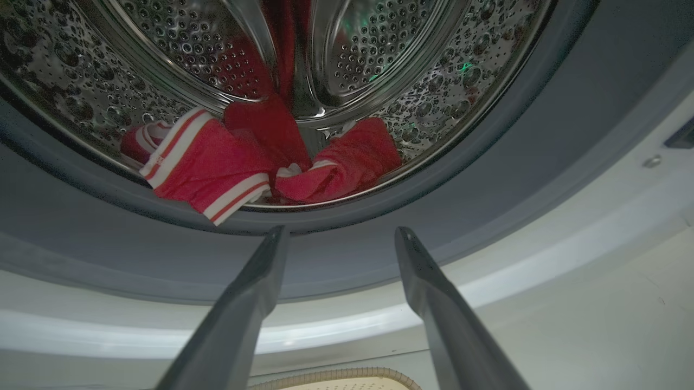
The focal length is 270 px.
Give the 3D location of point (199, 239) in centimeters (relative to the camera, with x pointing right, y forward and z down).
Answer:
(-9.9, 17.5, 2.0)

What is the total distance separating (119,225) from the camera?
15.9 centimetres

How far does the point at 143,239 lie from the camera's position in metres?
0.161

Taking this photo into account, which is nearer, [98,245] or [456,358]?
[456,358]

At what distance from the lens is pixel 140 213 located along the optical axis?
6.72 inches

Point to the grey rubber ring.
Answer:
(487, 178)

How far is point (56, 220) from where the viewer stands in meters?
0.136

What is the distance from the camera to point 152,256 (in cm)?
15.6

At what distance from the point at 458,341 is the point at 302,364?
10.78 inches

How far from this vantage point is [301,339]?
0.227 metres

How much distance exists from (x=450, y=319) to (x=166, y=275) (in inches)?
6.21

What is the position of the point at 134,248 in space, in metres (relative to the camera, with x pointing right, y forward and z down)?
(-0.128, 0.155, 0.024)

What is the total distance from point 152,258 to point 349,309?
151 mm

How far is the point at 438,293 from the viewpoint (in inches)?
2.76

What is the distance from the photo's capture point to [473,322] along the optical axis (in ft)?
0.205

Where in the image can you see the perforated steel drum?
(380, 54)

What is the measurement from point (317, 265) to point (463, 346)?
0.118m
